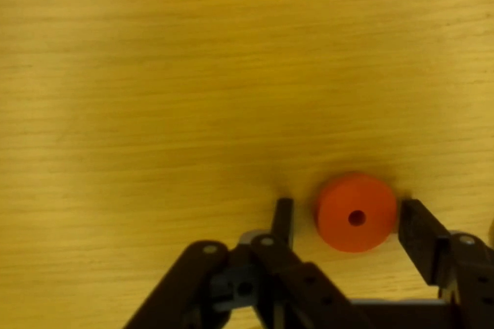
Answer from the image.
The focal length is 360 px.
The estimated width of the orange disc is 1.4 inches.
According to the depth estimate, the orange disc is 6.2 inches from the camera.
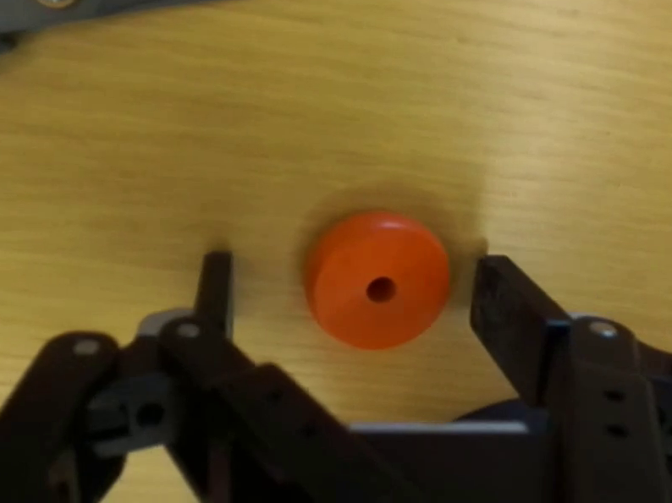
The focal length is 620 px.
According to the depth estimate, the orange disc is 6.2 inches from the camera.
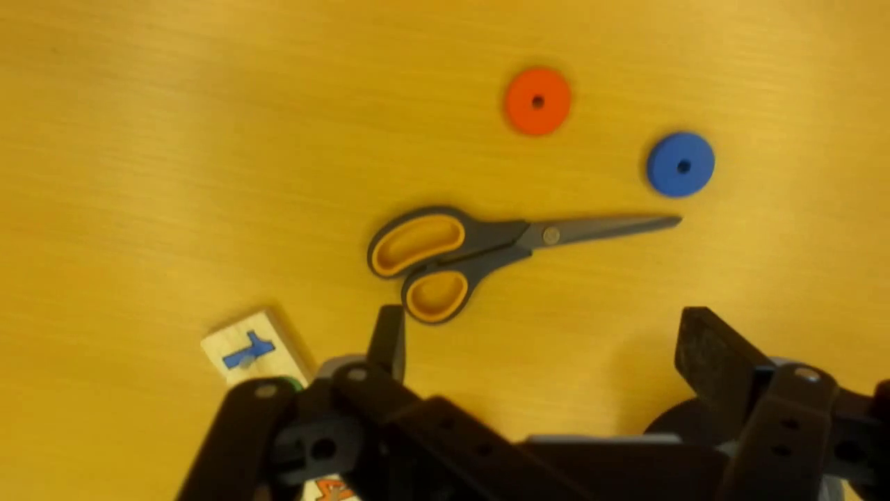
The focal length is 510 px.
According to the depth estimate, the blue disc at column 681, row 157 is 11.8 inches from the camera.
